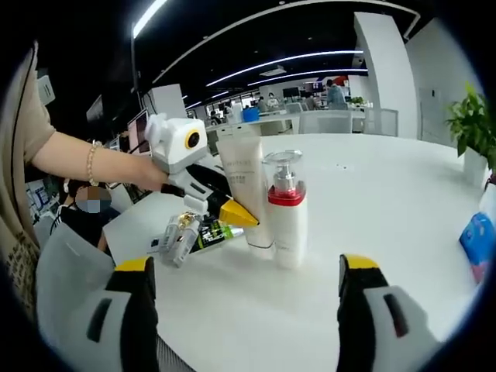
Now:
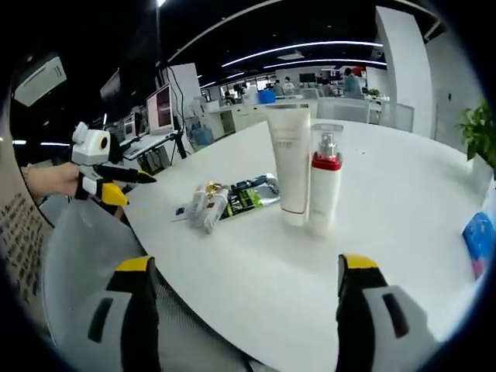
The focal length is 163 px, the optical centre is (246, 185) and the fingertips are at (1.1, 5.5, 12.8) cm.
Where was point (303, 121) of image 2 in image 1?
[255, 152]
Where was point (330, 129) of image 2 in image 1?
[286, 159]
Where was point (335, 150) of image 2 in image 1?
[294, 181]
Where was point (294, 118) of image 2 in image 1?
[246, 149]
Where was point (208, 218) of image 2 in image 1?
[177, 252]
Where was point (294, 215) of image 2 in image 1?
[260, 250]
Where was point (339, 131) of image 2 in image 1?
[296, 160]
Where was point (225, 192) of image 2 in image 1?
[195, 224]
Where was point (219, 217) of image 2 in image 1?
[189, 250]
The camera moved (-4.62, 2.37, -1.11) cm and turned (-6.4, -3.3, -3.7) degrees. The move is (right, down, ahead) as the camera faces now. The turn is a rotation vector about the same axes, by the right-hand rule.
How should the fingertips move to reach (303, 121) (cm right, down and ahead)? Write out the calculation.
In image 1: (255, 152)
Lens distortion: too large to triangulate
Depth ≈ 17.7 cm
Right of the camera ≈ 6.8 cm
Down from the camera ≈ -7.7 cm
Offset = (right, down, depth) - fingertips = (6.8, -7.7, 17.7) - (1.1, 5.5, 12.8) = (5.7, -13.2, 4.9) cm
If I closed now, would that point be between the fingertips? no
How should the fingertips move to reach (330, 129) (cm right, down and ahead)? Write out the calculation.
In image 1: (286, 159)
Lens distortion: too large to triangulate
Depth ≈ 16.1 cm
Right of the camera ≈ 9.6 cm
Down from the camera ≈ -6.4 cm
Offset = (right, down, depth) - fingertips = (9.6, -6.4, 16.1) - (1.1, 5.5, 12.8) = (8.5, -11.9, 3.3) cm
If I closed now, would that point be between the fingertips? no
